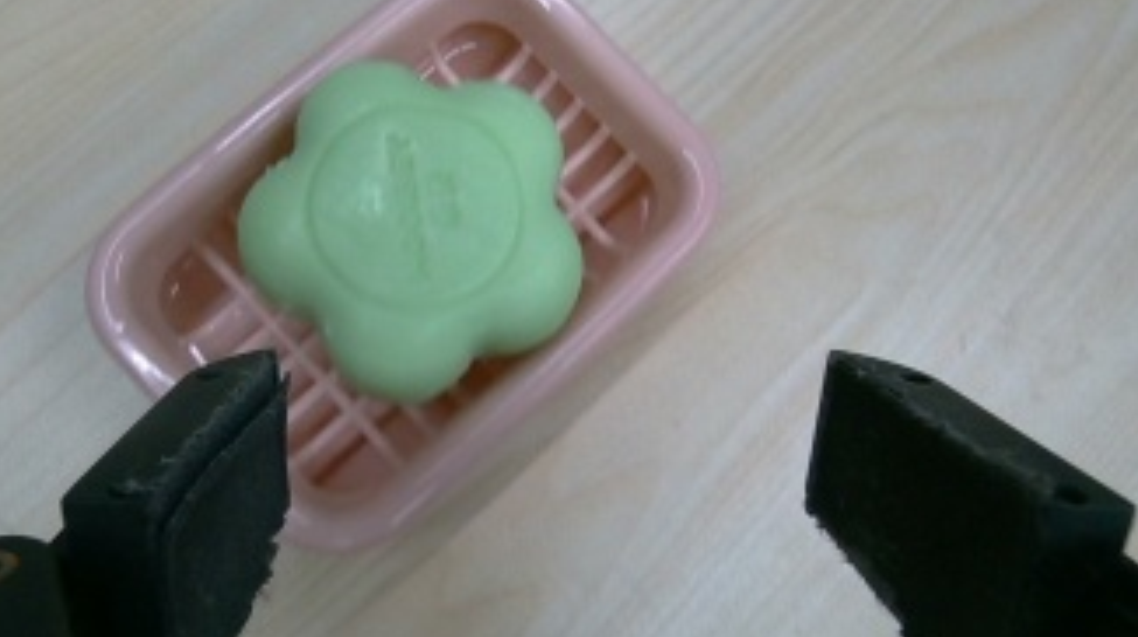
What's the 3D distance the green flower-shaped soap bar at pixel (407, 239) to the pink soap dish at pixel (481, 22)? No need to be exact.
71 mm.
Estimate the green flower-shaped soap bar's real width, not how big it looks in the image. No need to be exact.
63 mm.
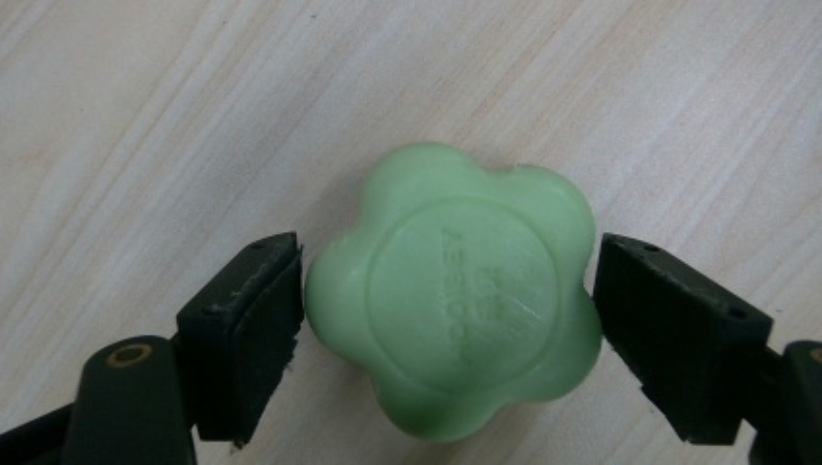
Estimate the green soap's real width, not how big it looks in the image. No need to be exact.
57 mm.
